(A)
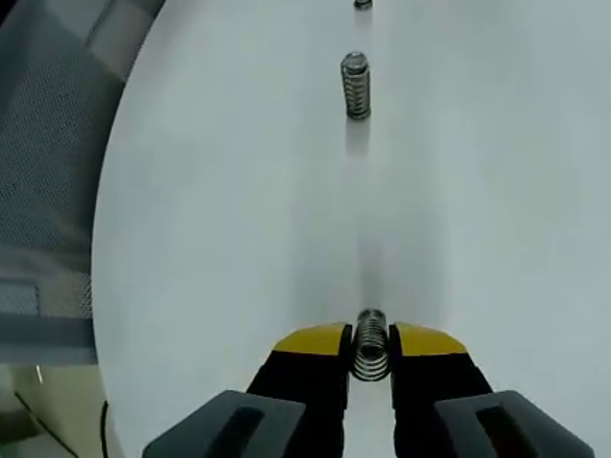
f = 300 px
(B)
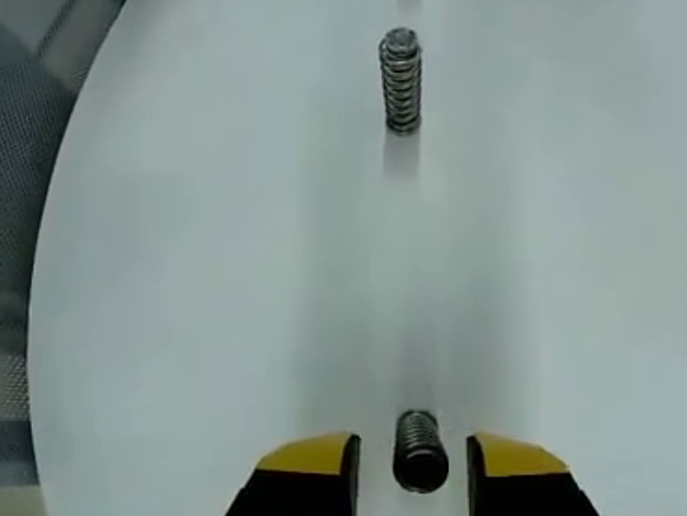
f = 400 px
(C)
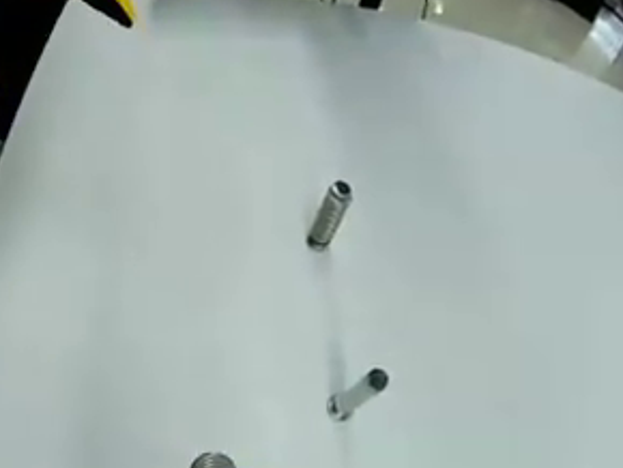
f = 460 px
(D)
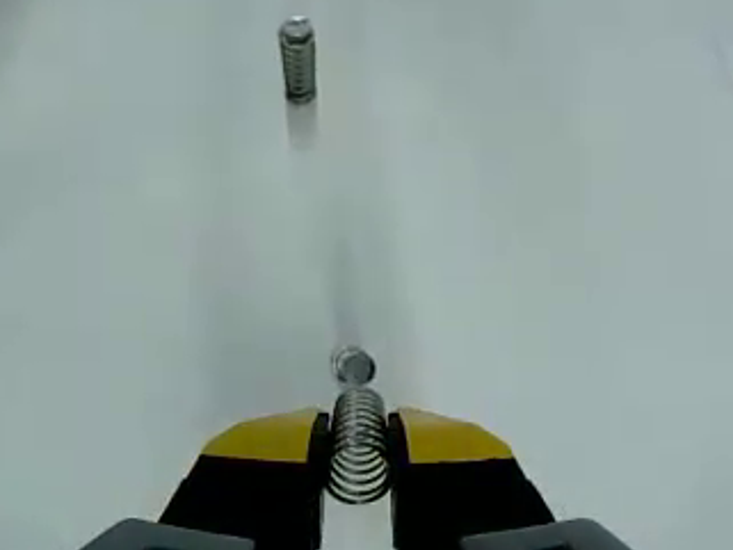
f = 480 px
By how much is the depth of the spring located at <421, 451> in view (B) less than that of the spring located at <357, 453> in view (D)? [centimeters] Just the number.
2.1

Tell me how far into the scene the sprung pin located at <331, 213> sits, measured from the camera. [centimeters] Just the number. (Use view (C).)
27.7

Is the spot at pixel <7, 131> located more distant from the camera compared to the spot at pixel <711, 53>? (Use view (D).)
No.

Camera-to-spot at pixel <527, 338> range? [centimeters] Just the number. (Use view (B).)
14.8

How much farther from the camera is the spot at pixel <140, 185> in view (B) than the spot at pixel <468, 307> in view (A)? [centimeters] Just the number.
3.6

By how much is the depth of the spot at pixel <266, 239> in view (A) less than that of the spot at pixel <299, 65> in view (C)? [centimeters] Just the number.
24.8

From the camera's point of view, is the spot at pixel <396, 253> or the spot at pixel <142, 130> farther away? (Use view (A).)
spot at pixel <142, 130>

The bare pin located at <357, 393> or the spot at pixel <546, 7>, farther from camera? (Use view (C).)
spot at pixel <546, 7>

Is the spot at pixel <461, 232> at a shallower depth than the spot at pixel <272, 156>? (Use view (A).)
Yes.

